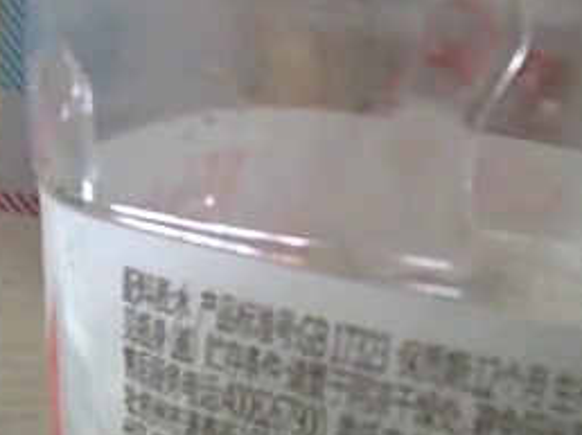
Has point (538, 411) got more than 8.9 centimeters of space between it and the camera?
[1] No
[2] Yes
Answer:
1
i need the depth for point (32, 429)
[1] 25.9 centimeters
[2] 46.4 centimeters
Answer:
2
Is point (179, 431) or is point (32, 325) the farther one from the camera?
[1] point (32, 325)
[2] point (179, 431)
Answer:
1
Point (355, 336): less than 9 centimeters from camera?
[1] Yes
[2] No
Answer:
1
